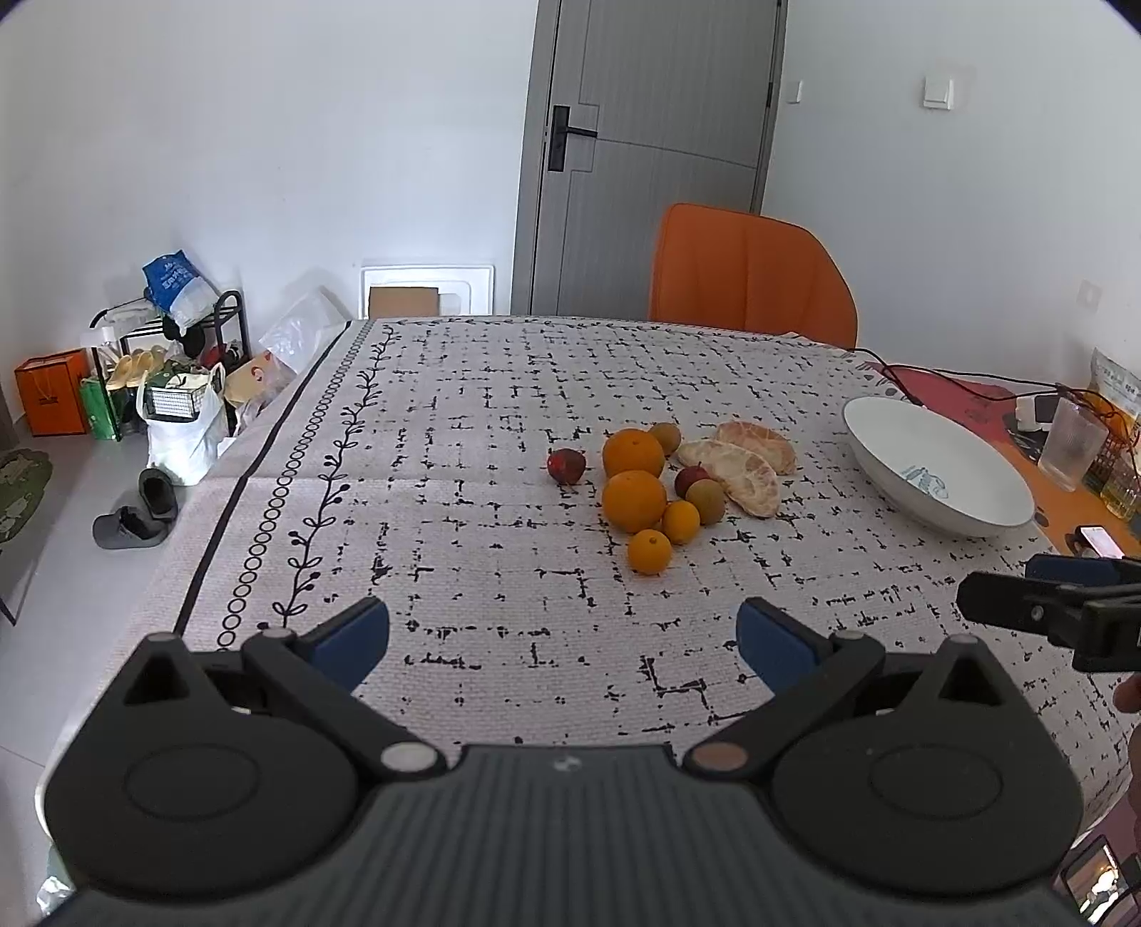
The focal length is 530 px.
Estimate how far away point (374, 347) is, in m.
0.525
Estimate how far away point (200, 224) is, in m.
1.404
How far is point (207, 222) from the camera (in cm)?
141.0
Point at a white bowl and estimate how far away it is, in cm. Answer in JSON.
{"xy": [925, 461], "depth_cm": 42.8}
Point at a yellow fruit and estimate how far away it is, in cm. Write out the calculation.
Position in the image: (647, 552)
Edge pixels: (627, 552), (671, 552)
Size in the image = 671 - 627 = 44 px
Actual size ≈ 2.4 cm
Distance = focal length × actual size / size in the image = 530 × 2.4 / 44 = 28.9 cm
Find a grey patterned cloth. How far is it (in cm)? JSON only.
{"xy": [394, 478], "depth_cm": 33.7}
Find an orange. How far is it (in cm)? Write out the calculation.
Position in the image: (632, 448)
Edge pixels: (602, 452), (662, 452)
Size in the image = 662 - 602 = 60 px
Actual size ≈ 3.9 cm
Distance = focal length × actual size / size in the image = 530 × 3.9 / 60 = 34.5 cm
